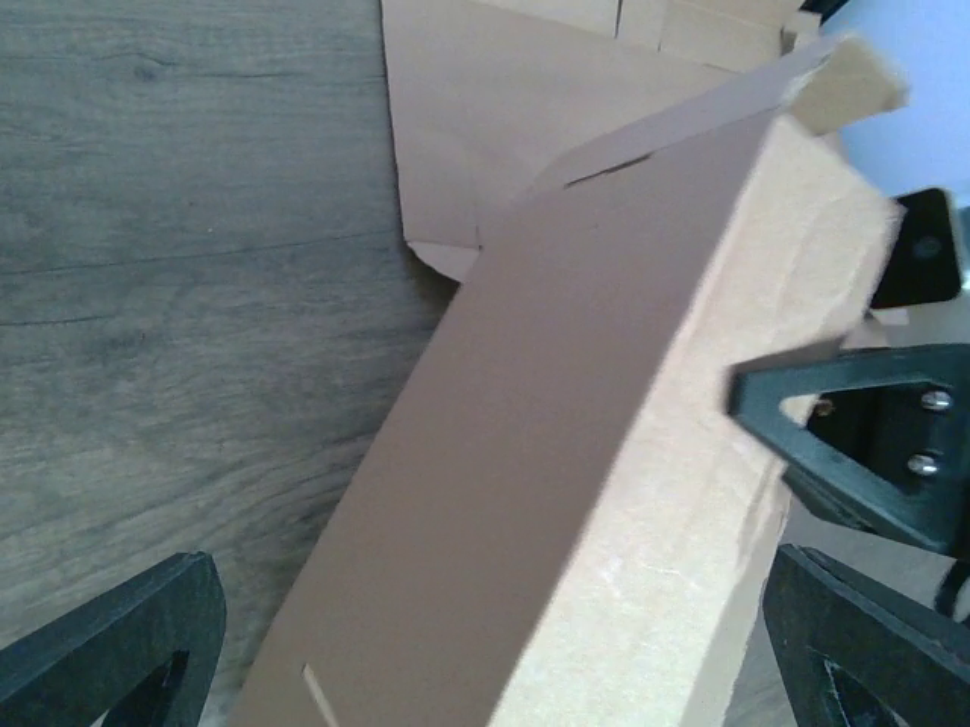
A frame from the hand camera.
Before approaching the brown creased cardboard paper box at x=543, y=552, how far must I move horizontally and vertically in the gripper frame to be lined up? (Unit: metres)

Move the gripper 0.015 m right and 0.051 m down.

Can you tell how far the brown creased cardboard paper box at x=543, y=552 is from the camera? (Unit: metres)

Roughly 0.175 m from the viewpoint.

